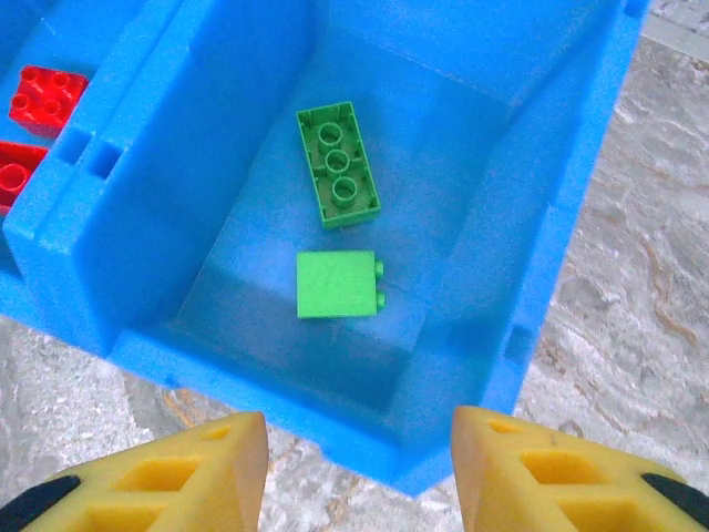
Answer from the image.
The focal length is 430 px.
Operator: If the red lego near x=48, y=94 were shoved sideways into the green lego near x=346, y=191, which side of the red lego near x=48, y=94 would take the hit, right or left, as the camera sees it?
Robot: right
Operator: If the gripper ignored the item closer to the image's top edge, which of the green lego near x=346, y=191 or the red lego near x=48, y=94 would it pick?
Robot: the green lego
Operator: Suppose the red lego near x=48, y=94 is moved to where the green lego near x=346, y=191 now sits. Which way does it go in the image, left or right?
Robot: right
